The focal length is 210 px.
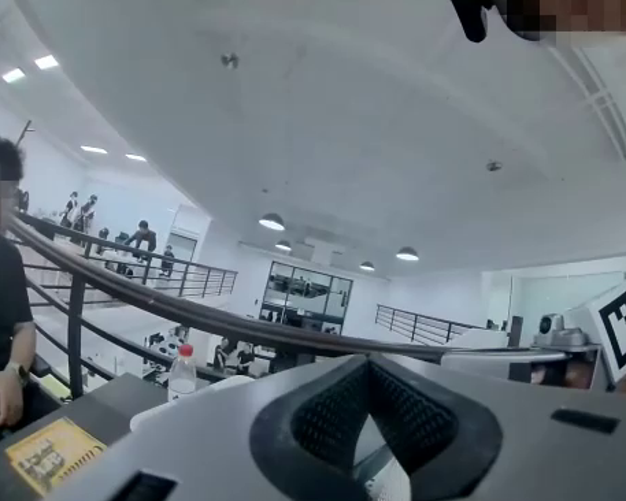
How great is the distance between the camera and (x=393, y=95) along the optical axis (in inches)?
76.30

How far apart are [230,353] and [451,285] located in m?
6.440

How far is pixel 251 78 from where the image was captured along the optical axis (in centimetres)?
226.4

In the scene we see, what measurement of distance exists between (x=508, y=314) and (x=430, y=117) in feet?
14.384

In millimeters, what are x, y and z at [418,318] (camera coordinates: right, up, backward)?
(2775, -1871, -4922)

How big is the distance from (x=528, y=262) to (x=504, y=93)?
2.585 metres

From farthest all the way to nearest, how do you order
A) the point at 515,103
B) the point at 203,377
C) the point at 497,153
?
1. the point at 497,153
2. the point at 515,103
3. the point at 203,377

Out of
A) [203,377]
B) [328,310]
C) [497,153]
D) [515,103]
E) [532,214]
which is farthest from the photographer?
[328,310]

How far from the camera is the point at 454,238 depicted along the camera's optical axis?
12.924 feet

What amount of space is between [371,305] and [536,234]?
5538mm

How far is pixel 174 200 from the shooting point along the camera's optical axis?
474.3 centimetres

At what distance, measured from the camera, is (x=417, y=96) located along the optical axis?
1.830m

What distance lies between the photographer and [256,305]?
704.5 cm

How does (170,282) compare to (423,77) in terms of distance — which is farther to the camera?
(170,282)

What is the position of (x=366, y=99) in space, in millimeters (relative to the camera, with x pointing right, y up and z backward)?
(573, 1859, -2119)

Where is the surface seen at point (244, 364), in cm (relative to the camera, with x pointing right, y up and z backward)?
(-204.8, -322.3, -553.6)

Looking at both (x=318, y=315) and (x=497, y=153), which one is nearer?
(x=497, y=153)

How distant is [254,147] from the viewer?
350.1cm

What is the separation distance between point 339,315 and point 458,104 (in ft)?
21.925

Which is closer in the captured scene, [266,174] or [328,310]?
[266,174]

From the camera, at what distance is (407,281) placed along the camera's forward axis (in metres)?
6.091

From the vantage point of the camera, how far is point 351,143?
2848mm

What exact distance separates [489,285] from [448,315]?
1208 millimetres
